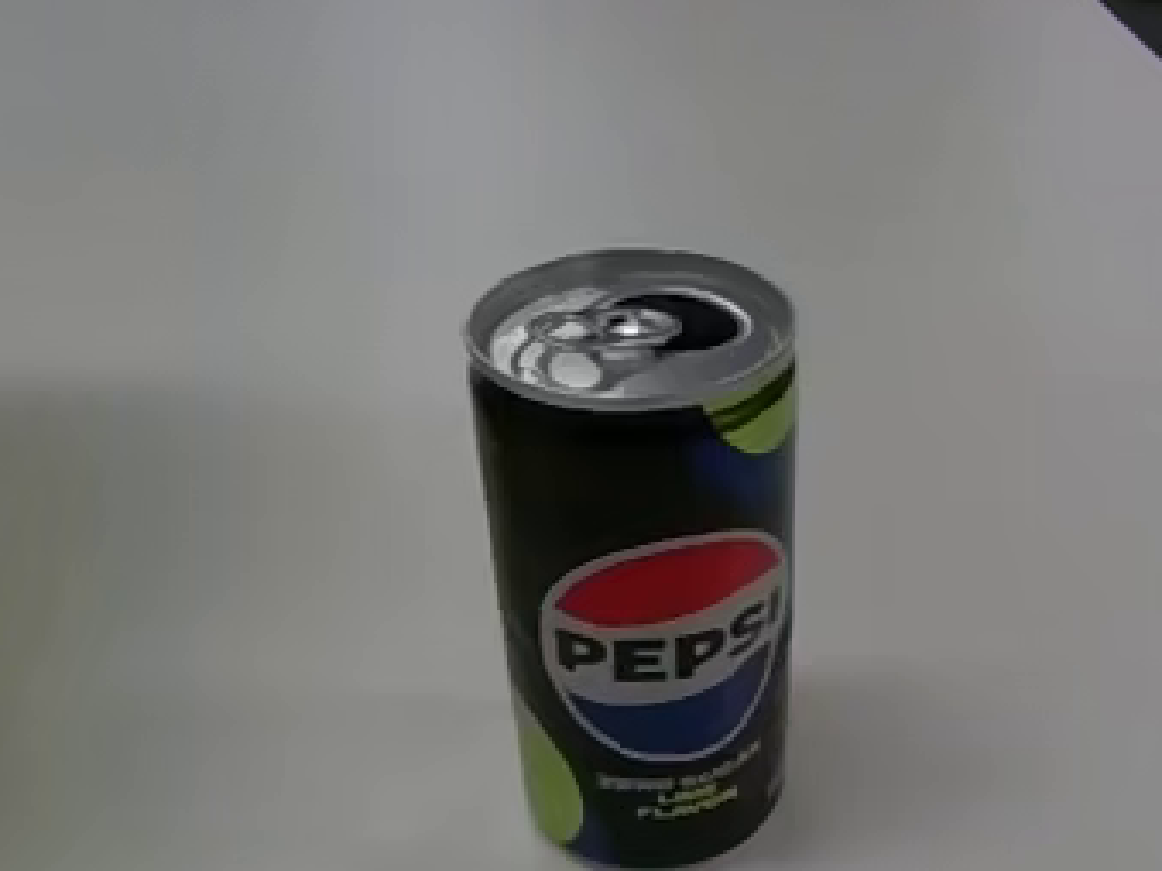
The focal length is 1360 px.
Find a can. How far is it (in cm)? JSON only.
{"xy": [635, 461], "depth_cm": 19.6}
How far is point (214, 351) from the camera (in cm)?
41.5
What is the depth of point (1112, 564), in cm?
32.8
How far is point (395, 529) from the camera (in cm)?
34.1
